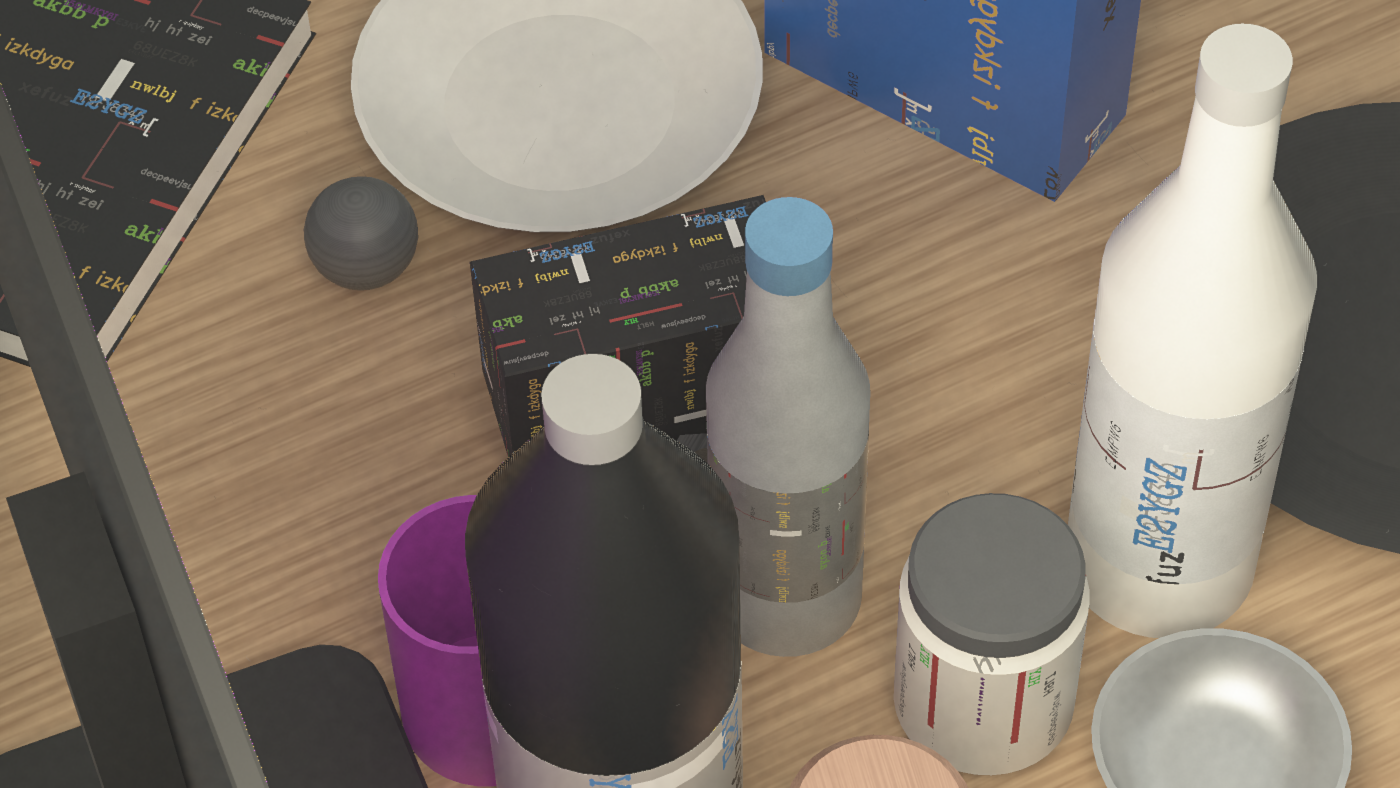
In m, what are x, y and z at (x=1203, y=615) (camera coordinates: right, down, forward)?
(0.196, 0.086, 1.314)

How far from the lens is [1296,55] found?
149.9cm

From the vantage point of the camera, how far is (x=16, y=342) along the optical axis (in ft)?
4.603

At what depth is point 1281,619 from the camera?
52.29 inches

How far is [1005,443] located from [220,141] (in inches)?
14.30

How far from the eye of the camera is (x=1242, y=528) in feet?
4.177

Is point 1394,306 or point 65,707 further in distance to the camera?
point 1394,306

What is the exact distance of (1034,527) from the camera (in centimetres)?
123.5

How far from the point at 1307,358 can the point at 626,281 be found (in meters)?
0.289

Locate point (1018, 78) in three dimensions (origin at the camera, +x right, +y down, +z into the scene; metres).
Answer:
(0.133, -0.132, 1.406)

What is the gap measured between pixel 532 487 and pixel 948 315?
1.359ft

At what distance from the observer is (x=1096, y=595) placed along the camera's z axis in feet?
4.336

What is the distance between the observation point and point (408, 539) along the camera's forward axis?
124.8 centimetres

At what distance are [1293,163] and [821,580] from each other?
31.4 cm

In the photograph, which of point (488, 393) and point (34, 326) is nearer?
point (34, 326)

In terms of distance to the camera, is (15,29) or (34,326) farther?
(15,29)

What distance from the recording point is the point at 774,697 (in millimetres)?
1312
